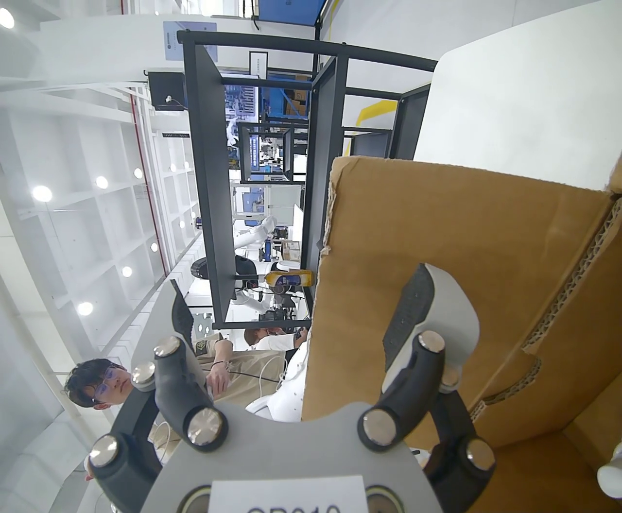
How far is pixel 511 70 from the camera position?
0.256 m

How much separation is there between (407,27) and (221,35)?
1.698 metres

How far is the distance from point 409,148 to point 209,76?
697 mm

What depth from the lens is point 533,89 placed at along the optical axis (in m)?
0.234

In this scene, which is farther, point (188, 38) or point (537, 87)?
point (188, 38)

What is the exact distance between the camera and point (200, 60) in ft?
1.634

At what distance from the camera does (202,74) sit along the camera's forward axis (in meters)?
0.519

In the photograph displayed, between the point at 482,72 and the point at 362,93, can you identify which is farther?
the point at 362,93

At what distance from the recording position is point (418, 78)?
4.462 ft

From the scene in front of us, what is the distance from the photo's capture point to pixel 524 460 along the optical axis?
18.7 cm

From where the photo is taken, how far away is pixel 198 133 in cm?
53.4

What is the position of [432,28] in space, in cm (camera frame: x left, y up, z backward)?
(-75.4, 132.6, -118.3)

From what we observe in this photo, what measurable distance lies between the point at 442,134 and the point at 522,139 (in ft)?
0.508

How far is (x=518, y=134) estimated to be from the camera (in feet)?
0.851

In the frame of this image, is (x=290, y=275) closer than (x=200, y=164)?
No

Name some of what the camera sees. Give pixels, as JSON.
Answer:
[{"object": "cardboard wall", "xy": [437, 233]}]

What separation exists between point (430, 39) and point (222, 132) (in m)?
1.422

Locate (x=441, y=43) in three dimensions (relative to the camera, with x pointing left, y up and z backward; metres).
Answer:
(-0.765, 1.180, -1.132)
